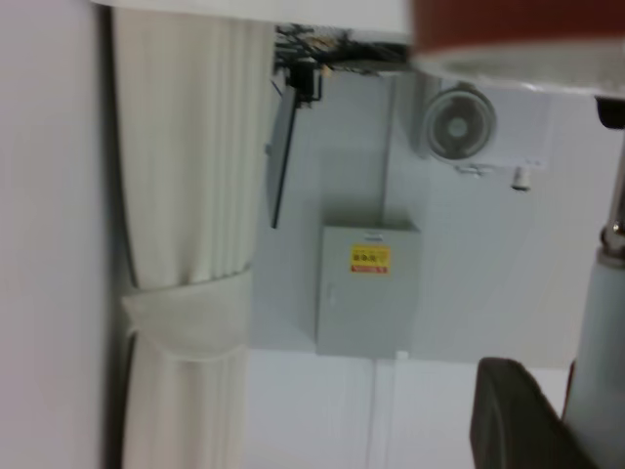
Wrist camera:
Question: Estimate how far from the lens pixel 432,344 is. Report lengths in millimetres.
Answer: 3227 mm.

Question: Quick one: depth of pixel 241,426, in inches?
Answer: 32.0 in.

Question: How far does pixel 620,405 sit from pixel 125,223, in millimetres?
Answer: 652 mm.

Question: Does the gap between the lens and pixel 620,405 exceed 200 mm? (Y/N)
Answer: N.

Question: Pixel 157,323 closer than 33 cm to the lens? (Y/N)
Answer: N.

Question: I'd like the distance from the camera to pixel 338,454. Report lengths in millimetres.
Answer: 3364 mm.

